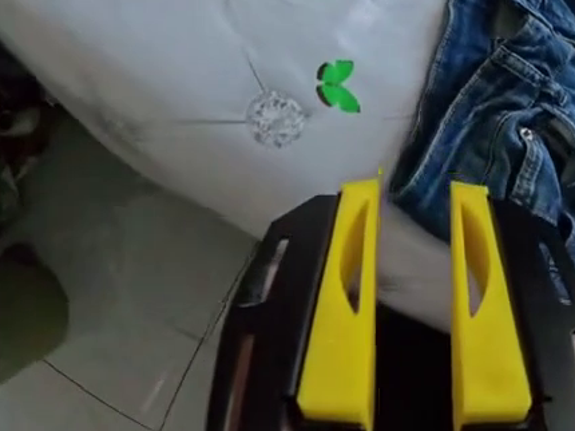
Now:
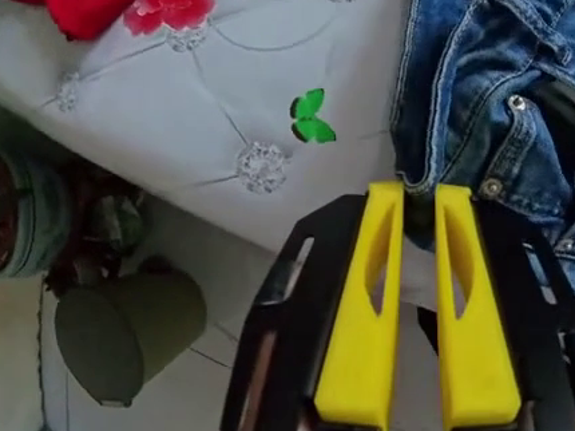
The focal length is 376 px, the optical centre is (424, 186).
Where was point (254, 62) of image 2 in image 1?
[288, 17]
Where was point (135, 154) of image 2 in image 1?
[118, 70]
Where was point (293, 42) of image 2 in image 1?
[330, 12]
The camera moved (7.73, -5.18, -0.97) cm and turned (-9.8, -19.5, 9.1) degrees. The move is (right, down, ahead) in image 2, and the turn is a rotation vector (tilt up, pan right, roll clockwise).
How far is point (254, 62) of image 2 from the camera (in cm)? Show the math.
Match in image 1: (288, 17)
Lens distortion: too large to triangulate
Estimated depth: about 21.8 cm
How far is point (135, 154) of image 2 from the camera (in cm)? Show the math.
Match in image 1: (118, 70)
Lens distortion: too large to triangulate
Estimated depth: about 21.2 cm
